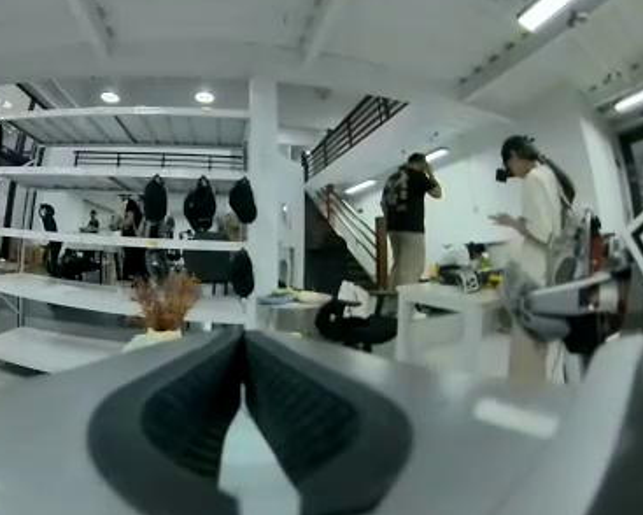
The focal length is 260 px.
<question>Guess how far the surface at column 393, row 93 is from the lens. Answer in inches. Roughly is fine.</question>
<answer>102 inches or so.</answer>
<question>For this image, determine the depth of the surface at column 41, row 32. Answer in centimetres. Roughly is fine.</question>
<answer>I'd estimate 87 centimetres.</answer>
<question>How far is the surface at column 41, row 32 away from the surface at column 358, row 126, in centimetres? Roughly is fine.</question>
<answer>My estimate is 545 centimetres.</answer>
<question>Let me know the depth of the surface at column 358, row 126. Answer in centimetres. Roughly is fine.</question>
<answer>I'd estimate 523 centimetres.</answer>
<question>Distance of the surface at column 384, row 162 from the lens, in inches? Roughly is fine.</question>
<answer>I'd estimate 226 inches.</answer>
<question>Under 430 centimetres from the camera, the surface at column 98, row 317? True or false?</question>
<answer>true</answer>
